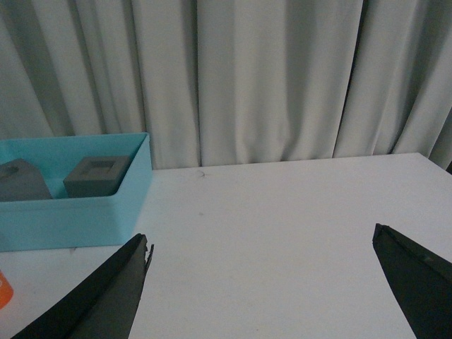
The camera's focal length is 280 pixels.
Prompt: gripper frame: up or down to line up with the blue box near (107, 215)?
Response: down

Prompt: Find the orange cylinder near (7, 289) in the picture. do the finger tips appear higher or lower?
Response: higher

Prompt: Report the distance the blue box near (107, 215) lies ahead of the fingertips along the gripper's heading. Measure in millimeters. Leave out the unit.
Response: 257

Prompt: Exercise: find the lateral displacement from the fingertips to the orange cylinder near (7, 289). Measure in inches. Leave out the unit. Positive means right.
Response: -11.8

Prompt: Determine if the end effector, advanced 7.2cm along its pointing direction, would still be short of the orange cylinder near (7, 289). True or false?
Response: true

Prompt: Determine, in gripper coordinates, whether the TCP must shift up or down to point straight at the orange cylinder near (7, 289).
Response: down

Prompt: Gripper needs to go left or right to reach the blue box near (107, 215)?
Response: left

